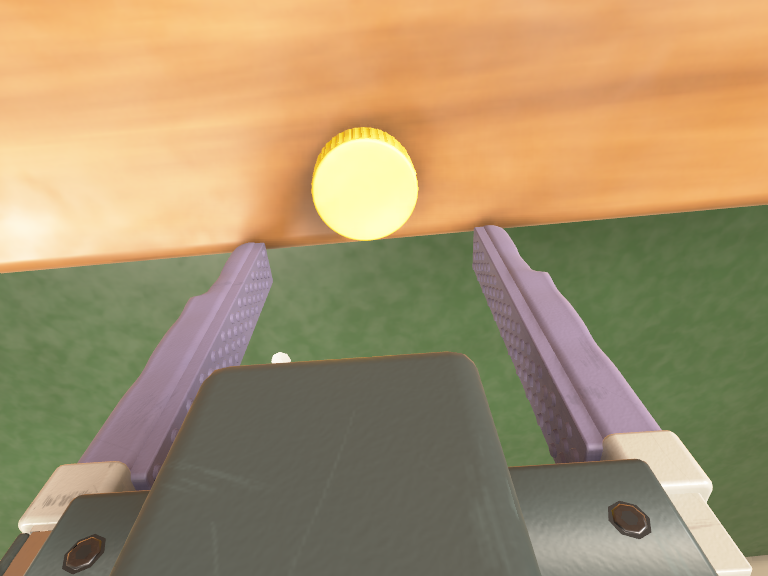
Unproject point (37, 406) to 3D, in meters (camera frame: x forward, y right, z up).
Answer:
(1.182, -0.916, -0.313)

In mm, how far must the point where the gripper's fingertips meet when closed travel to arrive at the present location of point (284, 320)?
956

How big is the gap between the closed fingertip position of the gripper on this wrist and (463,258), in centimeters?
88.6

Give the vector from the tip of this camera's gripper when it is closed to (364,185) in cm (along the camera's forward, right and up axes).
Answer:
(-2.8, -0.1, 2.0)

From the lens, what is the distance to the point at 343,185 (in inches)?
5.49

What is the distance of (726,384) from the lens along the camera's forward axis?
4.293 feet

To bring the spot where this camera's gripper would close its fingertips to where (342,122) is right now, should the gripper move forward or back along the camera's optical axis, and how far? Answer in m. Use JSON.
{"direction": "back", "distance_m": 0.023}

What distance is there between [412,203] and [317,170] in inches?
1.24

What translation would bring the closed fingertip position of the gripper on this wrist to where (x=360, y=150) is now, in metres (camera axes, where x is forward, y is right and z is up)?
(-0.034, -0.002, 0.029)

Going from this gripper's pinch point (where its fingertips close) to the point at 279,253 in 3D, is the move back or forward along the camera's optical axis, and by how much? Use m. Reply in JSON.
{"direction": "forward", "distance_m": 0.827}

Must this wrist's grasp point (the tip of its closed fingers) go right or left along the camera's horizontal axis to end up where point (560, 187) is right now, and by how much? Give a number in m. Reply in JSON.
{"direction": "right", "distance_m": 0.069}

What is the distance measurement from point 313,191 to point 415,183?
0.032 meters

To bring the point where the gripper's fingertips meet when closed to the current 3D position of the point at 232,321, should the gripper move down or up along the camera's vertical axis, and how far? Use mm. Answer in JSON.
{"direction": "down", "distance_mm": 22}

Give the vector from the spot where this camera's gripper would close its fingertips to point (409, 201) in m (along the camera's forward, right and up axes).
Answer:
(-0.025, 0.013, 0.015)

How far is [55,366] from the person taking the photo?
1.117 meters

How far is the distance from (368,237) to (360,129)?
0.034 m

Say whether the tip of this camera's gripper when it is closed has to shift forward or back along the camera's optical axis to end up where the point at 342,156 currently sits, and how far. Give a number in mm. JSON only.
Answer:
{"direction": "back", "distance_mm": 33}

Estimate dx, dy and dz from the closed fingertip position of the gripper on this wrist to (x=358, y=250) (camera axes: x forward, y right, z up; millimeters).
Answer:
(836, -52, 72)

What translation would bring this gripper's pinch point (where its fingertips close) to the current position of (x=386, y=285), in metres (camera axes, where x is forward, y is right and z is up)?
(0.888, 0.011, -0.007)

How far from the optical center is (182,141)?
14.5 centimetres
